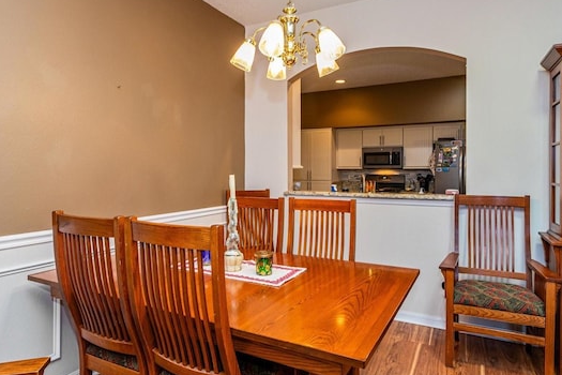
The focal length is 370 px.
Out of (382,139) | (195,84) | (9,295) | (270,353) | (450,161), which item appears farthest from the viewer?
(382,139)

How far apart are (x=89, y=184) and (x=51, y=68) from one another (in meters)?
0.68

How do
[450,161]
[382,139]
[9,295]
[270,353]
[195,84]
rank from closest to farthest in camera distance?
1. [270,353]
2. [9,295]
3. [195,84]
4. [450,161]
5. [382,139]

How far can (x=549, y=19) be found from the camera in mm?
2580

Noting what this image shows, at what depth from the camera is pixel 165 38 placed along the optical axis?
273cm

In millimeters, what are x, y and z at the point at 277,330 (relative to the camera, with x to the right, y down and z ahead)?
(-12, 456, 1209)

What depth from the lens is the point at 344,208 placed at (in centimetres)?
226

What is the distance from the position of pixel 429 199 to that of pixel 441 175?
1858mm

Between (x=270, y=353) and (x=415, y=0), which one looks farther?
(x=415, y=0)

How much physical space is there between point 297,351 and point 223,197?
2.41 metres

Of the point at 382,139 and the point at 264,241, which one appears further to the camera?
the point at 382,139

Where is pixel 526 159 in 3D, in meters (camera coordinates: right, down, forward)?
(1.73, -0.20, 2.69)

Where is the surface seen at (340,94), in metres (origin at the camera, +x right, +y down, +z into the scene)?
(0.99, -1.54, 6.21)

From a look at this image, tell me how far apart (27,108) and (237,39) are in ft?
7.09

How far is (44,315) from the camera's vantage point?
2.02 m

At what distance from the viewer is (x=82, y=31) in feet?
7.09

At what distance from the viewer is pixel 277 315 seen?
133 cm

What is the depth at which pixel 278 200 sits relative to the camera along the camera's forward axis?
2.36 metres

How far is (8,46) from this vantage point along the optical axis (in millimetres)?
1808

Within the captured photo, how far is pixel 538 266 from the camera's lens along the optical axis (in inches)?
94.8

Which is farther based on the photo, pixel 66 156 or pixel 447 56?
pixel 447 56

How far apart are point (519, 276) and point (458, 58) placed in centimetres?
164

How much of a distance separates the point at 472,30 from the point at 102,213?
9.56 ft
